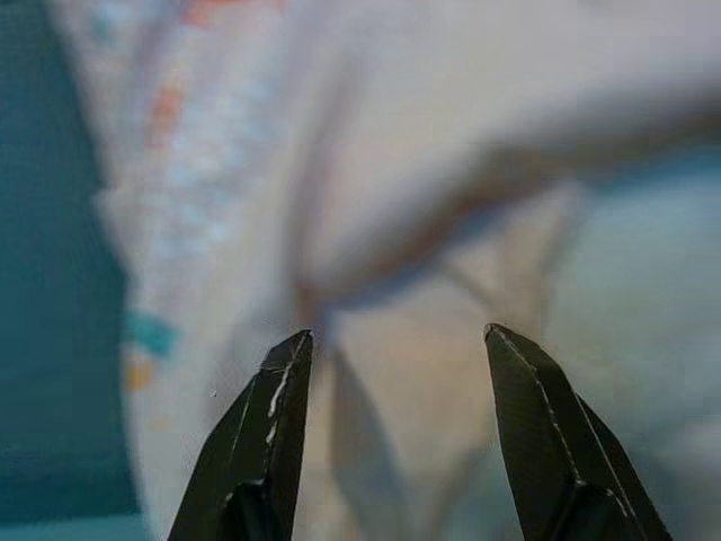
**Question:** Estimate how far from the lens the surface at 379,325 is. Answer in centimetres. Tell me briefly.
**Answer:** The estimated depth of the surface at 379,325 from the camera is 12.5 centimetres.

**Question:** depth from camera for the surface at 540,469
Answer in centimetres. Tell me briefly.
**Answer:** The surface at 540,469 appears at a camera distance of 8.1 centimetres.

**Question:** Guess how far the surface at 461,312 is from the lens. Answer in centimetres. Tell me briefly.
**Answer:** The z-distance from the camera to the surface at 461,312 is 11.7 centimetres.

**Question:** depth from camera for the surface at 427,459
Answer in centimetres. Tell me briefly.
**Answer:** Measured from the camera, the surface at 427,459 is 11.8 centimetres away.

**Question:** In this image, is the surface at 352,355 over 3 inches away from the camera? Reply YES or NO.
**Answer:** YES

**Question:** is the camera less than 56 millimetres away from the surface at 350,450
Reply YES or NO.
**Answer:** NO

